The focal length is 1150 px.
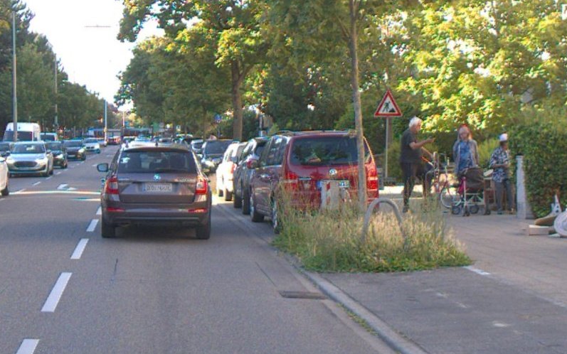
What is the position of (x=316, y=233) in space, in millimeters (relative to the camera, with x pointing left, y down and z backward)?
(-406, 674, -14464)

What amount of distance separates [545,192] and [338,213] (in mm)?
7275

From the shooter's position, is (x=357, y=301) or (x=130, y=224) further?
(x=130, y=224)

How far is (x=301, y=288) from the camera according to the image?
12.4m

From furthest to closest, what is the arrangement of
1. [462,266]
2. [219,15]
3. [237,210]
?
[219,15] > [237,210] > [462,266]

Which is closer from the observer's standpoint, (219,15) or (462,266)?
(462,266)

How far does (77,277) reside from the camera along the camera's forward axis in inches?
497

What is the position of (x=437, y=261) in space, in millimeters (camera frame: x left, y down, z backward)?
(-1812, 953, -14025)

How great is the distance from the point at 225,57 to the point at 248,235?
15387 mm

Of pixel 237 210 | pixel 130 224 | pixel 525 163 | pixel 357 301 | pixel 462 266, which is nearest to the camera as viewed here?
pixel 357 301

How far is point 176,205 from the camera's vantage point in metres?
16.8

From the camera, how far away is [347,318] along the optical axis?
34.6 feet

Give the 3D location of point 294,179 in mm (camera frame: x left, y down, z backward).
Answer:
(-165, 42, -18801)

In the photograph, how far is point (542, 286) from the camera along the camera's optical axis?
12.1 m

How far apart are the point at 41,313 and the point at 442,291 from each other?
4179mm

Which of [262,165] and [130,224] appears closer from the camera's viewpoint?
[130,224]

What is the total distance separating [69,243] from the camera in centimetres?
1676

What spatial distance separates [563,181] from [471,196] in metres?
2.49

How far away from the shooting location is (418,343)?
29.8 ft

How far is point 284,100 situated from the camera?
2289 inches

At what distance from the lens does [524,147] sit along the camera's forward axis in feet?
68.8

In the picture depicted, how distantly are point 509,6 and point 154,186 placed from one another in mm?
15609

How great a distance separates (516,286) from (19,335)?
5.52 metres
